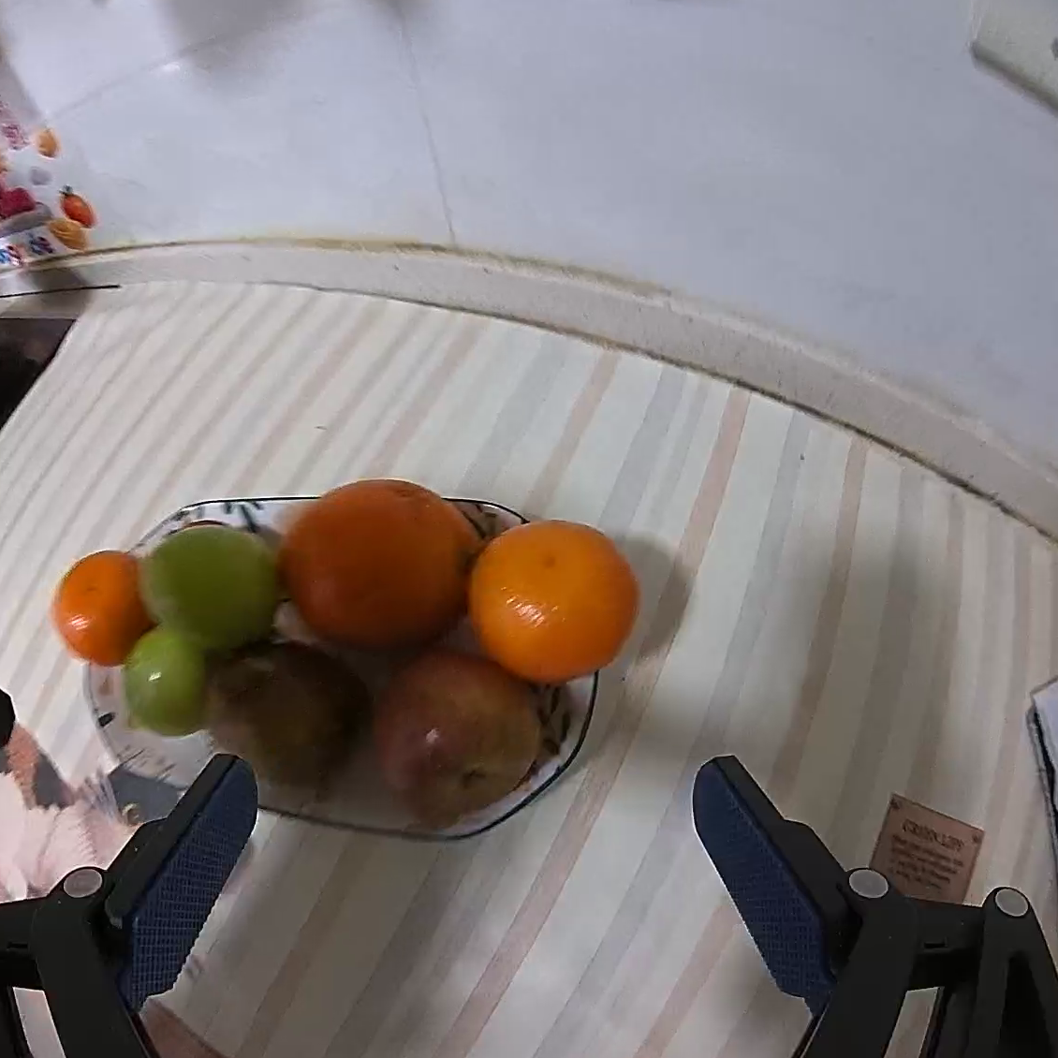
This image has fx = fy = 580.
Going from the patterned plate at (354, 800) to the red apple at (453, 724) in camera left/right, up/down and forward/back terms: 1.8 inches right, 1.7 inches up and 1.6 inches back.
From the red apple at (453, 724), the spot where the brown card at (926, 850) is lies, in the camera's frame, 9.3 inches right, 3.3 inches down and 0.2 inches forward.
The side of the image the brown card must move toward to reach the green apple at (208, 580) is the left.
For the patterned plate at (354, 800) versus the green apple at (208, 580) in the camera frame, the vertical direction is down.
